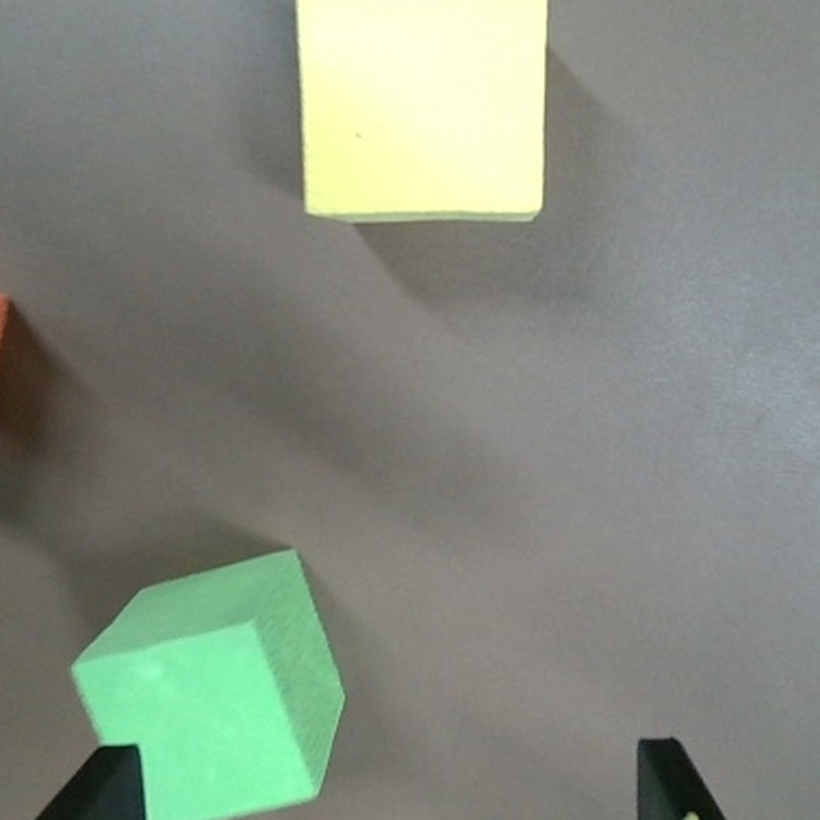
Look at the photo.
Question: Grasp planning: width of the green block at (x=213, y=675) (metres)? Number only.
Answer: 0.077

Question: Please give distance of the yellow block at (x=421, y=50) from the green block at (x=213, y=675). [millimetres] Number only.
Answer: 178

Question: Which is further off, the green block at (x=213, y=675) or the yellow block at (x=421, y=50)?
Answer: green block

